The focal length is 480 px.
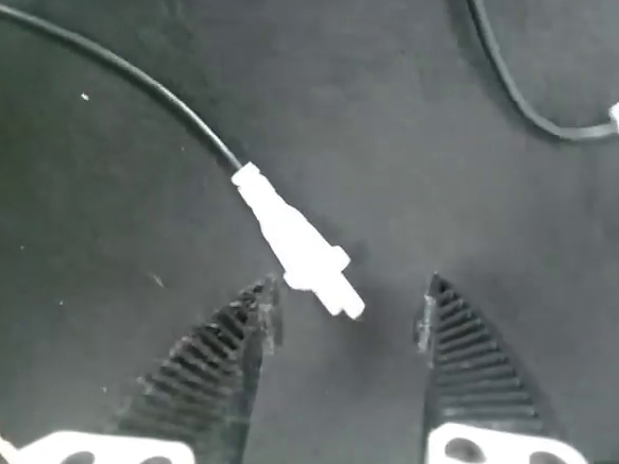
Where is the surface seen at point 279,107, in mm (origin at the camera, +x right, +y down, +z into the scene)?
(-9, -36, 140)

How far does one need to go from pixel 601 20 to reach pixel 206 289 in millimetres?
142

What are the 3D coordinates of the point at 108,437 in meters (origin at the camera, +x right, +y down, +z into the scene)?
(-0.032, 0.032, 0.077)

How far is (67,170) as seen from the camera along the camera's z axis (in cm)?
14.5

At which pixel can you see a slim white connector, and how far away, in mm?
(295,241), 151 mm

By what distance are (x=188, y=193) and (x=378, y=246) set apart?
0.205ft

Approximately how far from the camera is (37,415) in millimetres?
179

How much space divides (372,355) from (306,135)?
0.269 feet

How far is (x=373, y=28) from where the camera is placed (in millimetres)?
132

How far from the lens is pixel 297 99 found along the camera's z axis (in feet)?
0.457

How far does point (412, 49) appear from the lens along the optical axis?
13.5cm

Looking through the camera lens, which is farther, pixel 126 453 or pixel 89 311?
pixel 89 311

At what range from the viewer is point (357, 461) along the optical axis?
0.628ft

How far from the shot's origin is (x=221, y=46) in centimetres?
13.3

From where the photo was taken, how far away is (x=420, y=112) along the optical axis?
0.141 m

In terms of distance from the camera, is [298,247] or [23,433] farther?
[23,433]

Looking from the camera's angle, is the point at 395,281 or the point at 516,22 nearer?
the point at 516,22

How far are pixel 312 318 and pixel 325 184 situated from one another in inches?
1.89
